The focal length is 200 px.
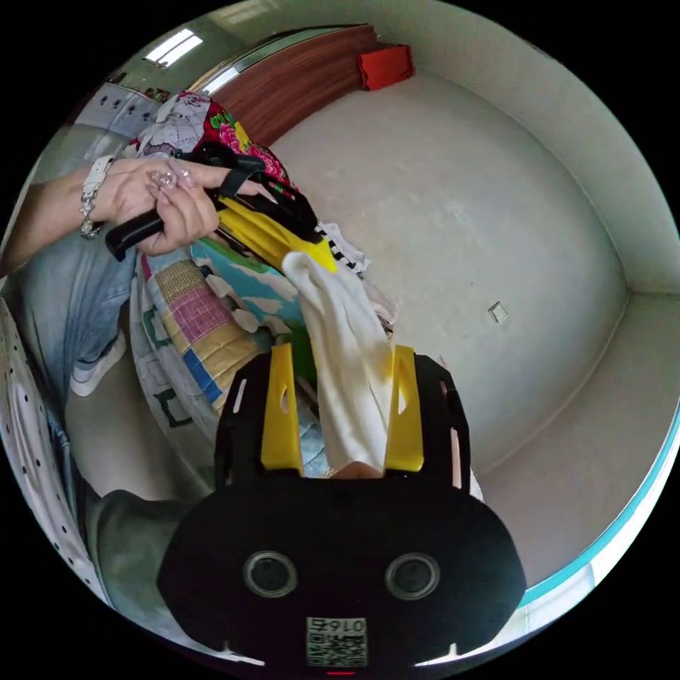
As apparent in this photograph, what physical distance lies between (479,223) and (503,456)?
240.5 cm

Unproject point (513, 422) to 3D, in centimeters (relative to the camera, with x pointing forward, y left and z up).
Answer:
(153.2, -177.7, -77.6)

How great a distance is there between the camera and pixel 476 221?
123.2cm

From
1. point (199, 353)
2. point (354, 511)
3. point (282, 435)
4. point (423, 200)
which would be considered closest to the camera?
point (354, 511)

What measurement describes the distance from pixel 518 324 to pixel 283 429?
203.1 centimetres

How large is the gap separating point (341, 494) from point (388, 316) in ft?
4.03

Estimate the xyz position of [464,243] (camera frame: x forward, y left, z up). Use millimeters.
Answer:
(1303, -981, 838)

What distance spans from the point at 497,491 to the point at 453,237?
2614mm

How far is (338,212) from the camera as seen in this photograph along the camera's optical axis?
4.717 feet

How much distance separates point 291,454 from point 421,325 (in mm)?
1609

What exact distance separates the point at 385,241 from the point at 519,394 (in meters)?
1.91

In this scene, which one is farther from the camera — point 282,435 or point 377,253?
point 377,253

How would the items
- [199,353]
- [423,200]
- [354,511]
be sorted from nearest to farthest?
[354,511] < [199,353] < [423,200]

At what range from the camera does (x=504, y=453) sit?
1.62 m

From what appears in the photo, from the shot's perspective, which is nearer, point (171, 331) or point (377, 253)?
point (171, 331)

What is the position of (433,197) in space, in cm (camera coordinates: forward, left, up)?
(126.2, -74.8, 122.2)

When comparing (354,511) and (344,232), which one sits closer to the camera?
(354,511)

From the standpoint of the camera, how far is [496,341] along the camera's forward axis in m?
1.41

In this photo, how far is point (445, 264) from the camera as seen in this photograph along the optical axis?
137.7 centimetres

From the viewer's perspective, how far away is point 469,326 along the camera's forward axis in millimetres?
1438

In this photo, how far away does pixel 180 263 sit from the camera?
319 mm

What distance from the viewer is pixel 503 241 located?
121.6 cm

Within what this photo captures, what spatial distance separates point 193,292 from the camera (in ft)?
1.02
